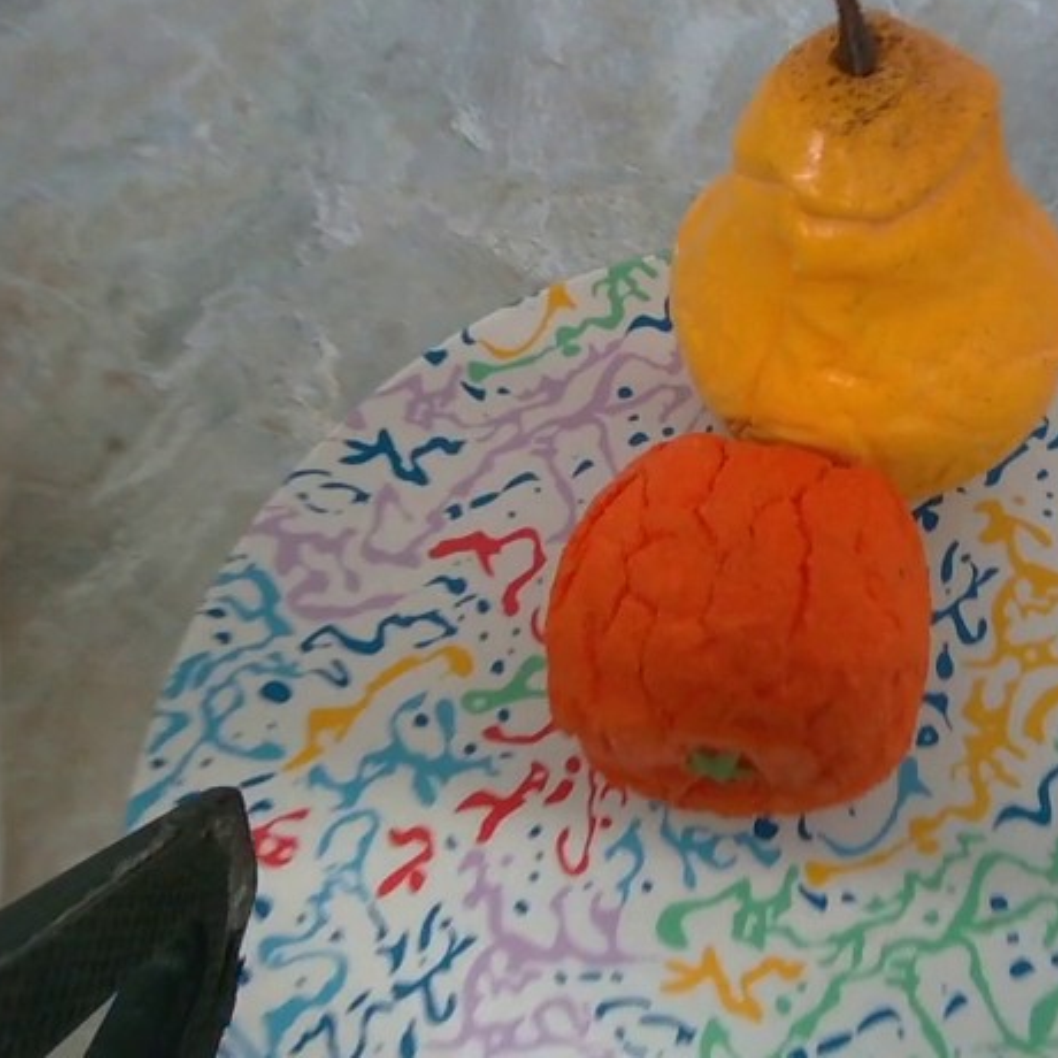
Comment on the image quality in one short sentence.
The image is a little soft and lacking in fine detail, but the objects are clear.
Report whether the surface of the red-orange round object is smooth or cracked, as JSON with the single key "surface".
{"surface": "cracked"}
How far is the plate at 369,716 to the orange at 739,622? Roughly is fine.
4 inches.
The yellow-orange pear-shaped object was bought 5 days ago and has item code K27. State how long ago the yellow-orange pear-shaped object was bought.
5 days ago
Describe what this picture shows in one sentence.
A cracked red-orange round object and a wrinkled yellow-orange pear-shaped one with a dark stem sit on a white plate with colourful squiggles, on a mottled grey surface, with a dark gripper tip at the lower left.
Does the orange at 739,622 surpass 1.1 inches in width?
Yes.
